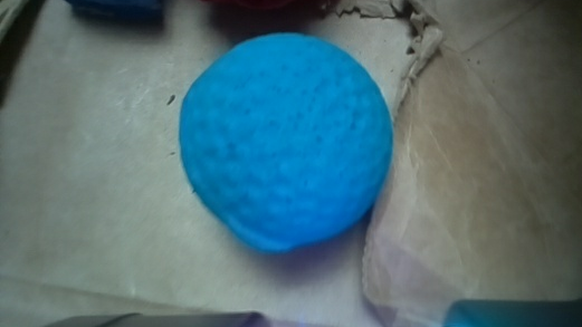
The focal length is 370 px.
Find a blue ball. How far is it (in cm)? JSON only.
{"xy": [286, 126], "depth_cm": 5.6}
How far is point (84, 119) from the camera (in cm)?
8.8
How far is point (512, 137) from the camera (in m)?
0.095
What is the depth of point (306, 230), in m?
0.063
